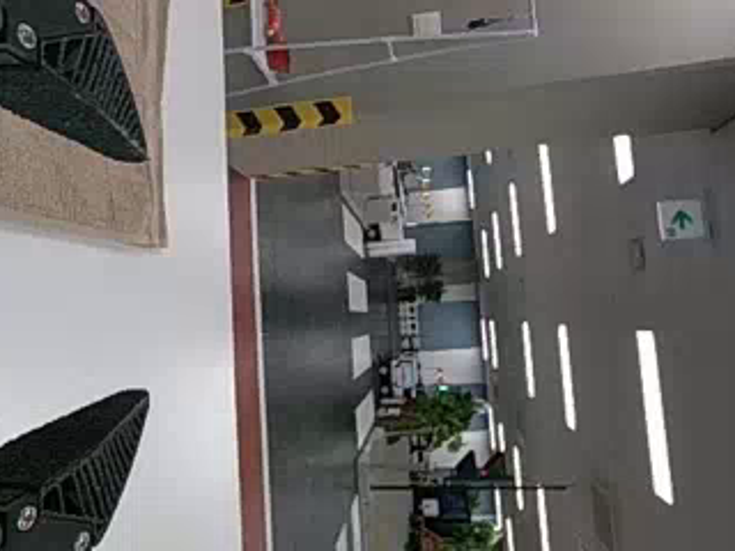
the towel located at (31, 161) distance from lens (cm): 36
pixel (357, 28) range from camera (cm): 227
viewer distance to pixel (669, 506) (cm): 366
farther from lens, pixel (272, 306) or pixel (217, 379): pixel (272, 306)
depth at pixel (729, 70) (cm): 213
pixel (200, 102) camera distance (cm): 65
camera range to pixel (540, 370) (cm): 758
